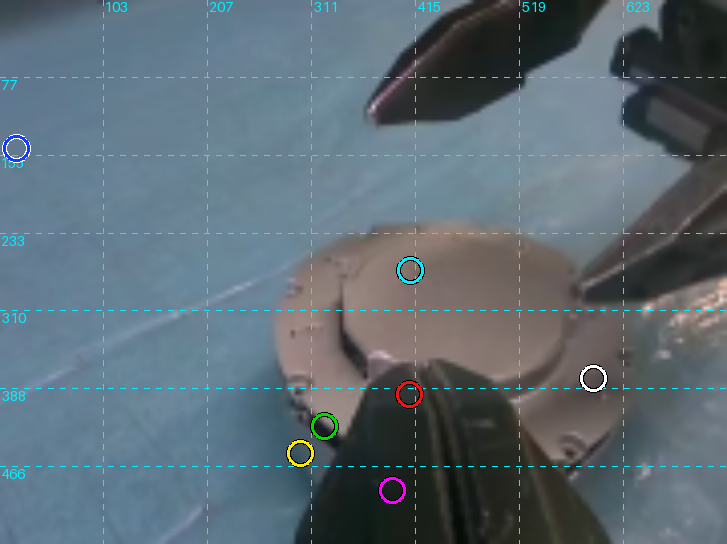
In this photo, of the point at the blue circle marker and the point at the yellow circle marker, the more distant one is the point at the blue circle marker.
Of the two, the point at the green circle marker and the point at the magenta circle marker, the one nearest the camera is the point at the magenta circle marker.
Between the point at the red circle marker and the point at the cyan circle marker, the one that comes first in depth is the point at the red circle marker.
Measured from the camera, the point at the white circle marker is 152 mm away.
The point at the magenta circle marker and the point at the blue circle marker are 304 mm apart.
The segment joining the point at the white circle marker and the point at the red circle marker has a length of 84 mm.
